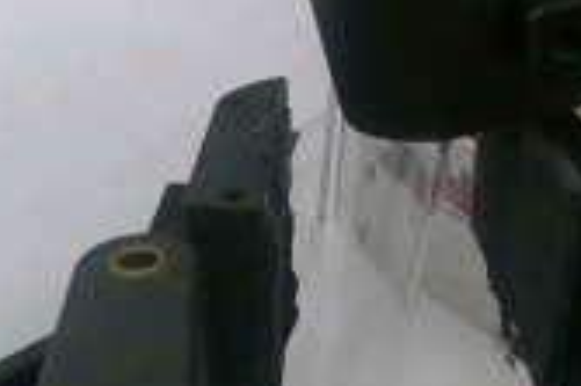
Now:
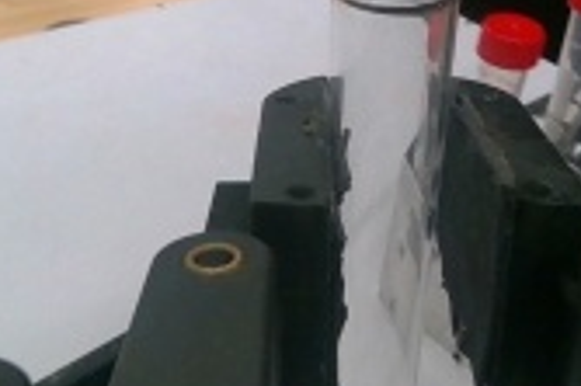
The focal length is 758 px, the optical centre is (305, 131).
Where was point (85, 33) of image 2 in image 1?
out of view
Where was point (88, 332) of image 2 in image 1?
[5, 292]
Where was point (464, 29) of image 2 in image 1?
out of view
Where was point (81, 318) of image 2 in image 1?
out of view
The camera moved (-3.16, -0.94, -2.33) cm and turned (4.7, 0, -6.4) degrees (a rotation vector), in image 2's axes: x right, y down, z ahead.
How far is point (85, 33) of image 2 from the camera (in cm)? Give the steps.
Same point in image 1: out of view, so can't triangulate
Depth: about 47.8 cm
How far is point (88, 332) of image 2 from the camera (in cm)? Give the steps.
Same point in image 1: (5, 292)
Lens distortion: small
With the camera's turn undone = (5, 292) rotated by (-4.7, 0, 6.4) degrees = (-21, 323)
Shift in x = -21 - 88 = -109 px
Pixels from centre = -21 - 305 = -326 px
Depth = (focal length * move right - pixels from centre * move ahead) / shift = (758 * (-3.16) - (-326) * (-2.33)) / (-109) = (-2395.28 - 759.58) / (-109) = -3154.86 / (-109) = 28.9 cm
